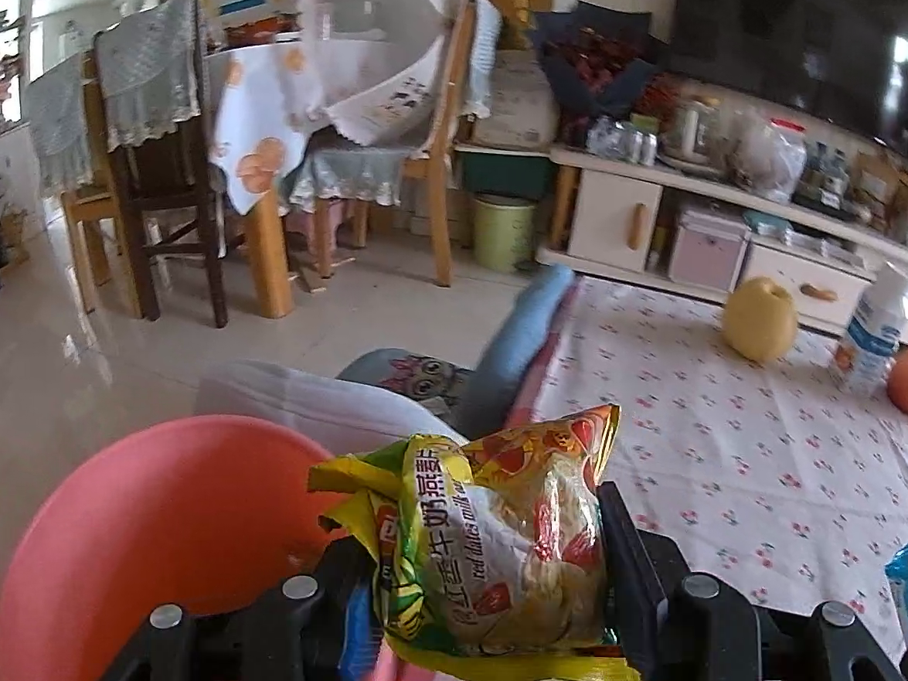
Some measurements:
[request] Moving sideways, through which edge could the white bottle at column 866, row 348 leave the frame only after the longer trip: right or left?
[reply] left
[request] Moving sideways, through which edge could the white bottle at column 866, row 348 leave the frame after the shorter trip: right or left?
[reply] right
